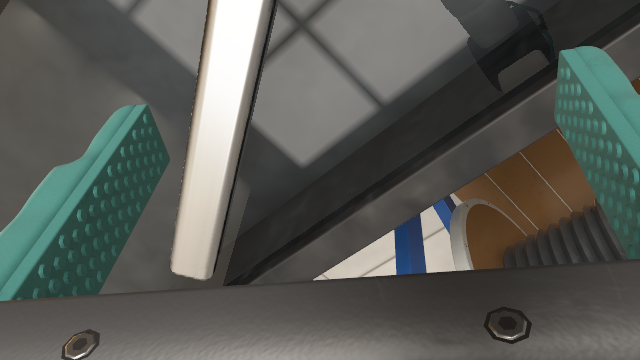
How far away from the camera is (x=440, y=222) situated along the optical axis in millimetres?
1497

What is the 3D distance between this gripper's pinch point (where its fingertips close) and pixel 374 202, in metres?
0.22

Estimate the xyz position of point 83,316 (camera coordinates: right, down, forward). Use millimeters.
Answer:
(-31, 18, 71)

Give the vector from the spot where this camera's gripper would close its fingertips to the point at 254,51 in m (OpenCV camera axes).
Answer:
(-0.043, -0.051, 0.146)

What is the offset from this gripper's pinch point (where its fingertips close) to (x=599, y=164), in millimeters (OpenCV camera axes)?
(51, 16, -38)

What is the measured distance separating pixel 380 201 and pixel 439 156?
0.05 m

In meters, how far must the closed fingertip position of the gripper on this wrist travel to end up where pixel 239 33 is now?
0.16

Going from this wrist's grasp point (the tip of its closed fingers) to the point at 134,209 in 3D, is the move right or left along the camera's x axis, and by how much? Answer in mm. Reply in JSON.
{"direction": "left", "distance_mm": 55}

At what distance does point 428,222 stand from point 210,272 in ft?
3.79

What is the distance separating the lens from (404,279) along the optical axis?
2.59 inches

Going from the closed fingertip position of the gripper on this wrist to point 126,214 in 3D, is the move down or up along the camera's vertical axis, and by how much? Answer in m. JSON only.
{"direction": "down", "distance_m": 0.028}

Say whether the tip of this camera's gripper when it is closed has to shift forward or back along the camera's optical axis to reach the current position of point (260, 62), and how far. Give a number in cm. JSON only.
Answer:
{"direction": "forward", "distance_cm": 15.5}

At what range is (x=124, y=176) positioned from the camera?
0.454ft

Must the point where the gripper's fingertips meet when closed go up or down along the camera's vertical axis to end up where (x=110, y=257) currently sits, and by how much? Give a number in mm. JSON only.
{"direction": "down", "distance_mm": 38}

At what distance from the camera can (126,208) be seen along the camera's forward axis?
13.8 centimetres

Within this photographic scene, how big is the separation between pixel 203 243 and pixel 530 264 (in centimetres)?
70.5

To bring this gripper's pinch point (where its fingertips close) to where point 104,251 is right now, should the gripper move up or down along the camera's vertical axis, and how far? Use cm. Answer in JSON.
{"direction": "down", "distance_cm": 3.6}

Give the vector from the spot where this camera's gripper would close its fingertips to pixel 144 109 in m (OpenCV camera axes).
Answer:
(-0.057, 0.000, 0.001)

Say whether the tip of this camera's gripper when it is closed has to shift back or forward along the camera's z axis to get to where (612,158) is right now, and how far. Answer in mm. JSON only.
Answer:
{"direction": "back", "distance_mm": 44}

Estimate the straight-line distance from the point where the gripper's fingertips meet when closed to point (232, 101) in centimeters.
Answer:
17.7
